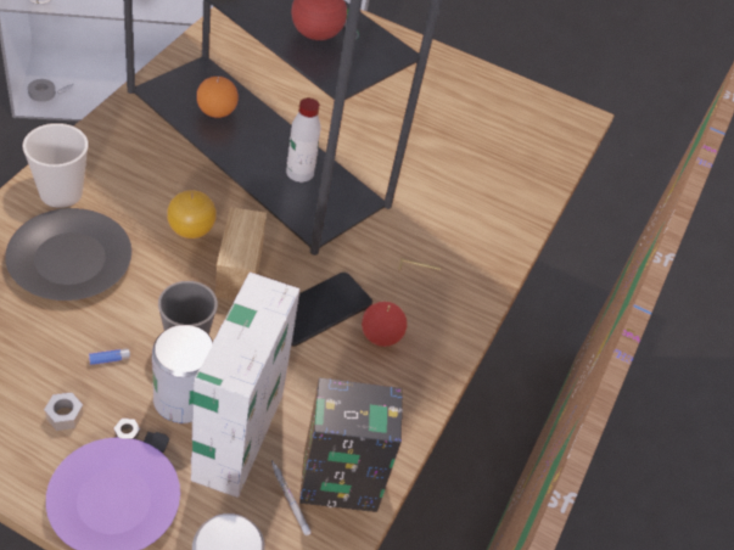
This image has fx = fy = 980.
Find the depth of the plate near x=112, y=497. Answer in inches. 44.2 in
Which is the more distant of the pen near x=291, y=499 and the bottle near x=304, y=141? the bottle
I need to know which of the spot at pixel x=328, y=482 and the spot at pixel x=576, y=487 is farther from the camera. the spot at pixel x=328, y=482
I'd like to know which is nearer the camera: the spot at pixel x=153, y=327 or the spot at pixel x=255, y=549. the spot at pixel x=255, y=549
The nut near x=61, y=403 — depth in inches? 46.6 in
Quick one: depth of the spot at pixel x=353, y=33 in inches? 44.4 in
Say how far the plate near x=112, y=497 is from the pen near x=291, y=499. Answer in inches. 8.2 in
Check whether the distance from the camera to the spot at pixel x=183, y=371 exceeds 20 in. yes
